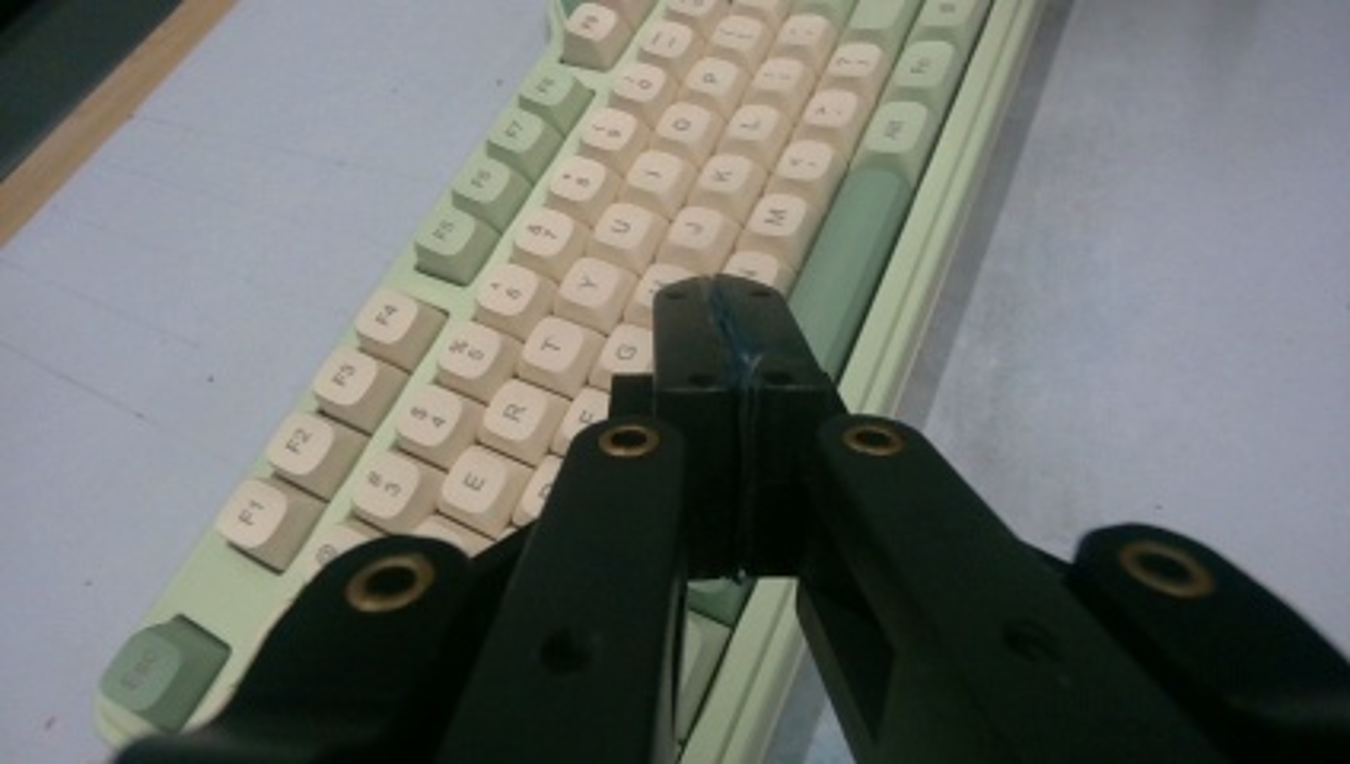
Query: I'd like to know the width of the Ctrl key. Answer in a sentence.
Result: A grasp on the Ctrl key requires a jaw opening of about 2.0 centimetres.
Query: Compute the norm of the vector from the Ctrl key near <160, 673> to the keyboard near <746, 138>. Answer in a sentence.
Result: The direct distance between the Ctrl key near <160, 673> and the keyboard near <746, 138> works out to 18.8 centimetres.
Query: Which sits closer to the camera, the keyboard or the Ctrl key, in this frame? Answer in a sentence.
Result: Measured from the camera, the closer of the keyboard and the Ctrl key is the Ctrl key.
